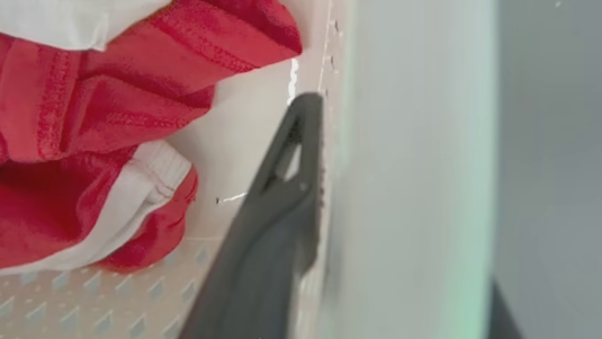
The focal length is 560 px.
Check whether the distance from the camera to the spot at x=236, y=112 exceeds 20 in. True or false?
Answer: False
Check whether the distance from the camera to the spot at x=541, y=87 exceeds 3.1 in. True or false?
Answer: True
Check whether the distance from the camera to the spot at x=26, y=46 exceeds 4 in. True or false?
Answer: True
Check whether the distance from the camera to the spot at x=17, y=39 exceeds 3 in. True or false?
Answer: True
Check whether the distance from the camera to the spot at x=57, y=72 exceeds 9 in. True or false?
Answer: False
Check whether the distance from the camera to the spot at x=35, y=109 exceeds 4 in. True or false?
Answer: True
